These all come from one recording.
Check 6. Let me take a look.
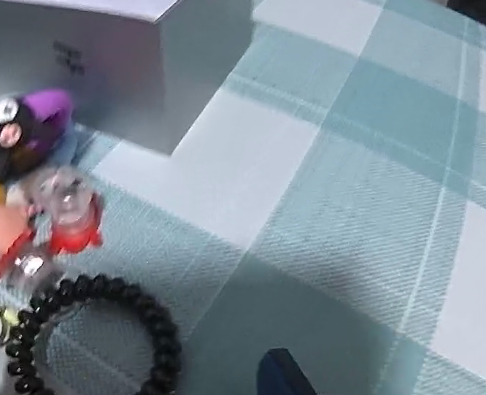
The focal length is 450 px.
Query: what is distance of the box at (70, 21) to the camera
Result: 144 mm
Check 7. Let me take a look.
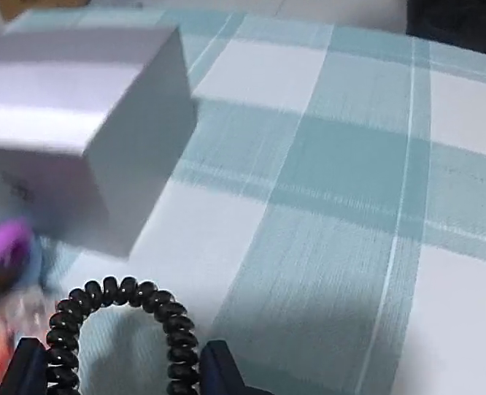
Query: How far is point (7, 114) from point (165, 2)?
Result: 1186 mm
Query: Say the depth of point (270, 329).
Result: 167 mm
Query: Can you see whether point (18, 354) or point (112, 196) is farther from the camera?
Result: Point (112, 196)
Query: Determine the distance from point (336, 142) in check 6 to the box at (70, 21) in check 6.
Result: 120 mm
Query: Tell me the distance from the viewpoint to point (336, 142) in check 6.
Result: 196 mm
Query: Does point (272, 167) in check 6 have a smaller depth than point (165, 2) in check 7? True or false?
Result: True
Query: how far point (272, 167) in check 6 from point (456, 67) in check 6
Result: 153 mm
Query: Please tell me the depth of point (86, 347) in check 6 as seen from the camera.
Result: 130 mm
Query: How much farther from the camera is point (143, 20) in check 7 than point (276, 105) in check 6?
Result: 144 mm
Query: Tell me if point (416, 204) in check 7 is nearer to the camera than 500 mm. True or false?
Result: True
